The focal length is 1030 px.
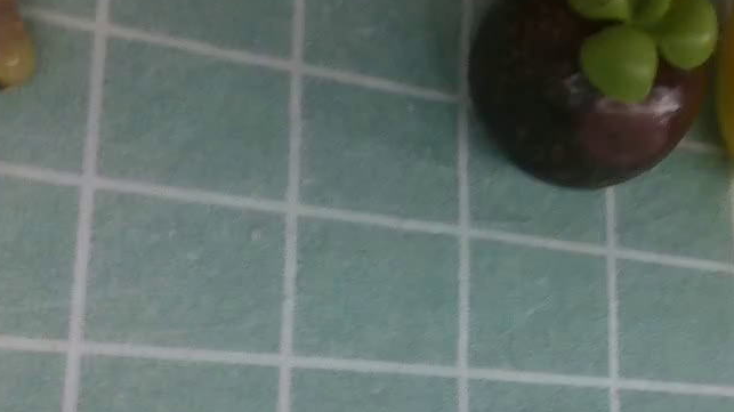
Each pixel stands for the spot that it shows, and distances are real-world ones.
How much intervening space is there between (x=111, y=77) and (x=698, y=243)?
18.7cm

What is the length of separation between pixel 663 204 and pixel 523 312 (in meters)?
0.069

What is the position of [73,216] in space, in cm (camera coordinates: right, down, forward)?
(-7.1, 0.3, 26.5)

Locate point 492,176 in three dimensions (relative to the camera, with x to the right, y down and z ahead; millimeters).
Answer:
(38, -9, 311)

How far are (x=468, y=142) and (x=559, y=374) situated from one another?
7.5 centimetres

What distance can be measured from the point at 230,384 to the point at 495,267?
0.281 ft

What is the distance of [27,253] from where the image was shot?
0.850 ft

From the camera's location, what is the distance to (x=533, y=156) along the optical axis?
277 millimetres

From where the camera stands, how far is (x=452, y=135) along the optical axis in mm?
311

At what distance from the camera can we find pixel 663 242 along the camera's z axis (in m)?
0.327

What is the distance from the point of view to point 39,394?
249 millimetres

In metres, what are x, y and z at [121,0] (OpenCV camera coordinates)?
(-0.064, -0.054, 0.288)

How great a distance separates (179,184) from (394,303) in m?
0.065

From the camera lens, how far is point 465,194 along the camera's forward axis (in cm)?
30.6

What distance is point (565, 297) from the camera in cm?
30.7

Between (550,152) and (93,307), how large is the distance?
0.398 ft

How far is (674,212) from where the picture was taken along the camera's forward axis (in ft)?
1.091

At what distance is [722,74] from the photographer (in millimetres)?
319
